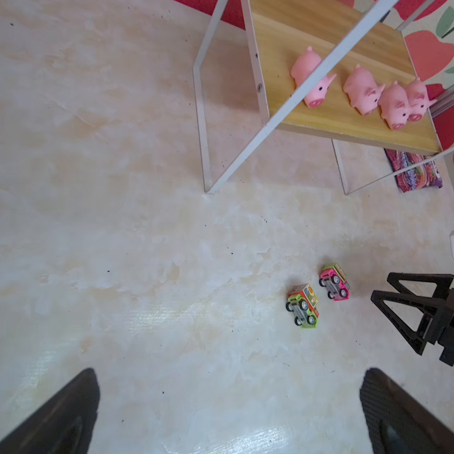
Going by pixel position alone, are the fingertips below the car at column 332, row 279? yes
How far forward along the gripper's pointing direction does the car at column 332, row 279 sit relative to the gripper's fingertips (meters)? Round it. 0.27
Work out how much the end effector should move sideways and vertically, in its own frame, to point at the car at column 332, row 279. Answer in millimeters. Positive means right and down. (158, 165)
